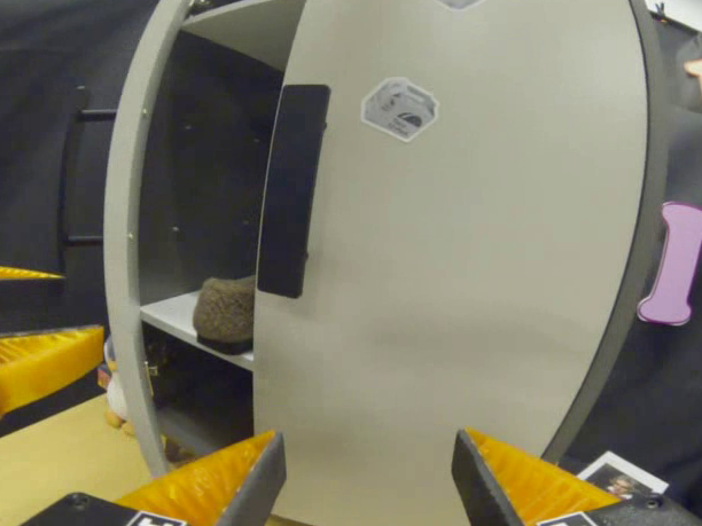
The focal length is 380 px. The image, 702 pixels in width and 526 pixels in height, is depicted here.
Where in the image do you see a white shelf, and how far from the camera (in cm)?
(177, 315), 43.4 cm

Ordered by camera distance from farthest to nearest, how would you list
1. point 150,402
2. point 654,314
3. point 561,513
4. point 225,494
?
1. point 654,314
2. point 150,402
3. point 225,494
4. point 561,513

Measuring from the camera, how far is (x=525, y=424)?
0.711 ft

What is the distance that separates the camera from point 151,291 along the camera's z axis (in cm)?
45.0

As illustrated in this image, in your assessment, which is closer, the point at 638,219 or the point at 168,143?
the point at 638,219

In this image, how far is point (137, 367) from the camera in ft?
1.277

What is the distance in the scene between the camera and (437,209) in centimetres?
20.1

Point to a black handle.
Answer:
(291,190)

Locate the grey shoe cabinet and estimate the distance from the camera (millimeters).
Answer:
[452,253], 205 millimeters

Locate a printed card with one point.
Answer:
[622, 478]

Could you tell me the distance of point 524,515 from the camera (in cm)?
6.9

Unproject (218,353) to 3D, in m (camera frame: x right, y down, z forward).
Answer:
(-0.143, 0.107, 0.367)

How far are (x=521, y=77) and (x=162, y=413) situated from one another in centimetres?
59.5

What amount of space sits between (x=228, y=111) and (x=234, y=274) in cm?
30.6

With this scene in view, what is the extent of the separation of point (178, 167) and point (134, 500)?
0.477m

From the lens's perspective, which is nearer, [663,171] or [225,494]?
[225,494]

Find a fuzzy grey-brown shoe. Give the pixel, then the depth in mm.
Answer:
[225,311], 341 mm

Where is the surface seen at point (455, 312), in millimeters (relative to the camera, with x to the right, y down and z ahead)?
(63, 33, 212)

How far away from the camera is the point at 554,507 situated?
2.69 inches

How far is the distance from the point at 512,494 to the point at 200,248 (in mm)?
534

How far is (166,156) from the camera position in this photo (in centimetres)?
43.2

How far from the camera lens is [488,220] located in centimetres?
19.5
